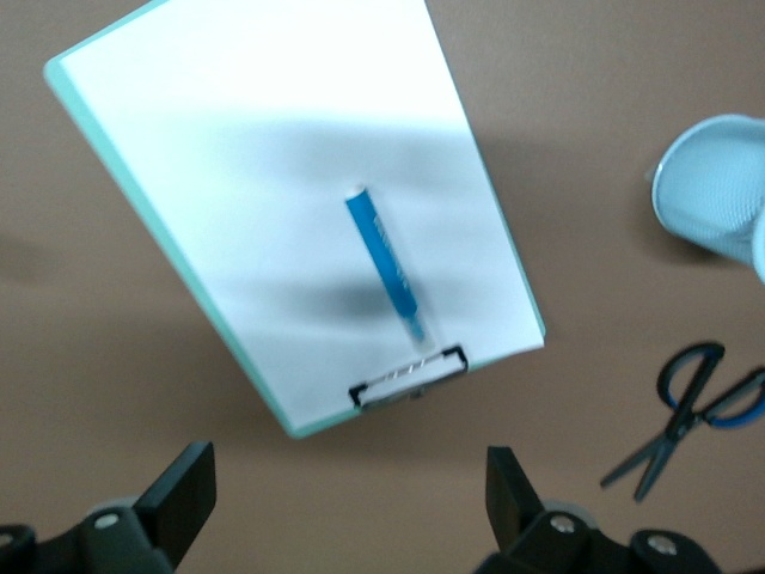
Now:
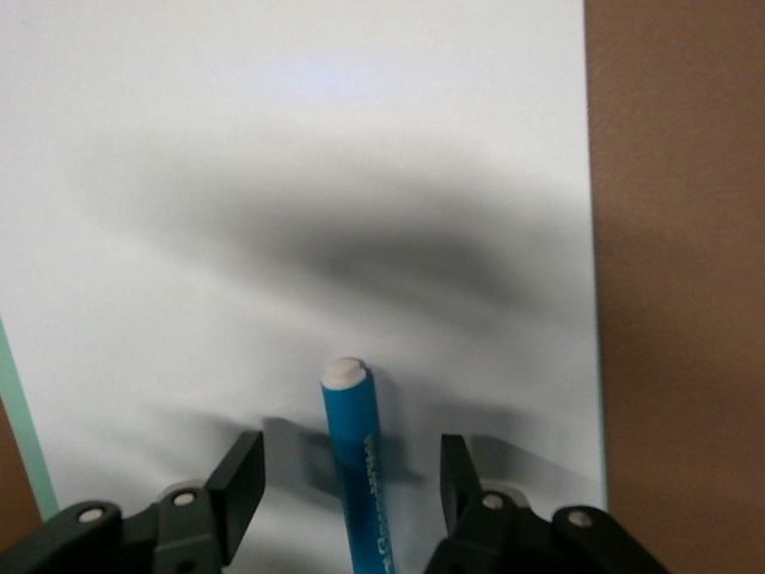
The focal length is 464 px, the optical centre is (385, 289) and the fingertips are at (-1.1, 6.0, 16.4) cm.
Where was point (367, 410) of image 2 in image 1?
[369, 206]
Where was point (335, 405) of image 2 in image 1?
[354, 207]
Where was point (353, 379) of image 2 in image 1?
[358, 191]
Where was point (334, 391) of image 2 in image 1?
[351, 200]
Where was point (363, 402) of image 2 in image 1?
[367, 203]
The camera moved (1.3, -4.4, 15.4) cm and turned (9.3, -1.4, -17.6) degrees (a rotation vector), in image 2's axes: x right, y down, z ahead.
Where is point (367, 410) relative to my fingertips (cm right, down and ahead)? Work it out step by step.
In image 1: (369, 206)
Lens distortion: small
Corrected for the turn = (369, 206) rotated by (-9.3, 1.4, 17.6) degrees = (394, 282)
Shift in y = 282 − 410 = -128 px
Pixels from centre = 282 − 289 = -7 px
Depth = (focal length × move down − pixels from centre × move ahead) ÷ shift = (464 × (-4.4) − (-7) × 15.4) ÷ (-128) = (-2041.6 − (-107.8)) ÷ (-128) = -1933.8 ÷ (-128) = 15.1 cm
Right of the camera = (x − centre x) × depth ÷ focal length = (367 − 385) × 15.1 ÷ 464 = -0.6 cm
Down from the camera = (y − centre y) × depth ÷ focal length = (410 − 289) × 15.1 ÷ 464 = 3.9 cm
Offset = (right, down, depth) − fingertips = (-0.6, 3.9, 15.1) − (-1.1, 6.0, 16.4) = (0.5, -2.1, -1.3) cm
If I closed now, would that point be between the fingertips? no
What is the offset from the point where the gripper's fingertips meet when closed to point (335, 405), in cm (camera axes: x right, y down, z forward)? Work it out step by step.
In image 1: (354, 207)
Lens distortion: small
Corrected for the turn = (354, 207) rotated by (-9.3, 1.4, 17.6) degrees = (380, 278)
Shift in y = 278 − 405 = -127 px
Pixels from centre = 278 − 289 = -11 px
Depth = (focal length × move down − pixels from centre × move ahead) ÷ shift = (464 × (-4.4) − (-11) × 15.4) ÷ (-127) = (-2041.6 − (-169.4)) ÷ (-127) = -1872.2 ÷ (-127) = 14.7 cm
Right of the camera = (x − centre x) × depth ÷ focal length = (335 − 385) × 14.7 ÷ 464 = -1.6 cm
Down from the camera = (y − centre y) × depth ÷ focal length = (405 − 289) × 14.7 ÷ 464 = 3.7 cm
Offset = (right, down, depth) − fingertips = (-1.6, 3.7, 14.7) − (-1.1, 6.0, 16.4) = (-0.5, -2.3, -1.7) cm
If I closed now, would that point be between the fingertips? no
